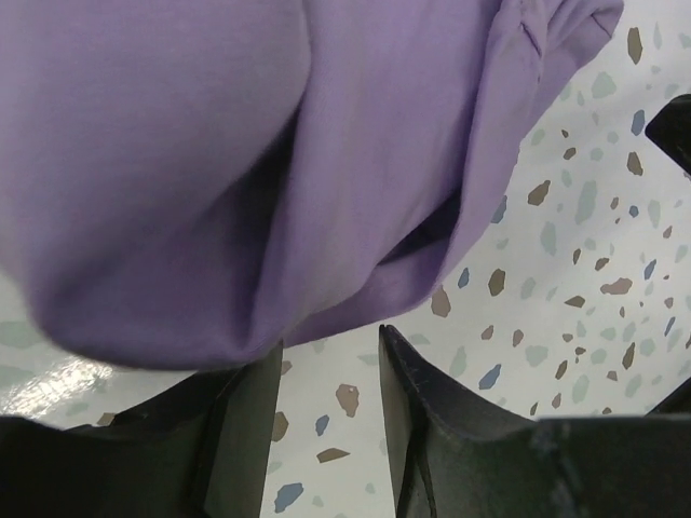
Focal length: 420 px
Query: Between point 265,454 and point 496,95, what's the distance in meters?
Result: My estimate is 0.143 m.
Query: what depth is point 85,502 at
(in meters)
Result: 0.043 m, roughly.
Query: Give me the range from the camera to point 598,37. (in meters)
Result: Its depth is about 0.224 m.
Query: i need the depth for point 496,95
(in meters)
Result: 0.153 m.
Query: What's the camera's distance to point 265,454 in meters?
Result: About 0.117 m.
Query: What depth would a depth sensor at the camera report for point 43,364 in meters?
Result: It's about 0.164 m away.
